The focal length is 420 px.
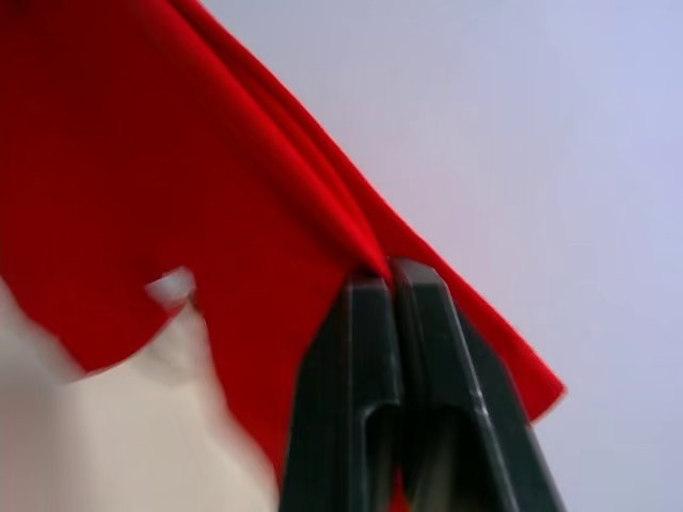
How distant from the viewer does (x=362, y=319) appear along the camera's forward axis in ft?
0.224

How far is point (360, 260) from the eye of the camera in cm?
8.6

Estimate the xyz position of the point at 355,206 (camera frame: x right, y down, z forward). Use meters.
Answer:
(0.004, -0.011, 0.097)

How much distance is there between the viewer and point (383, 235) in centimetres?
10.1

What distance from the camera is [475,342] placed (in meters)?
0.066

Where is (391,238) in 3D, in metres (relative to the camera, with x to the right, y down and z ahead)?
(0.012, -0.004, 0.101)

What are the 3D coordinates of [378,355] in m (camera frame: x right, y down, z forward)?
(0.006, 0.015, 0.063)

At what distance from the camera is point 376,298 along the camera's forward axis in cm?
7.2

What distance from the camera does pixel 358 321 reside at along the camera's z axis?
6.8 centimetres

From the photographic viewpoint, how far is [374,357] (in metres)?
0.062

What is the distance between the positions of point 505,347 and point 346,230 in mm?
49

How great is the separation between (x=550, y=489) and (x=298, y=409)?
3.5 cm

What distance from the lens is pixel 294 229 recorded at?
0.323 feet

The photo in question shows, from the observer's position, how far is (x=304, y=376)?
0.207ft
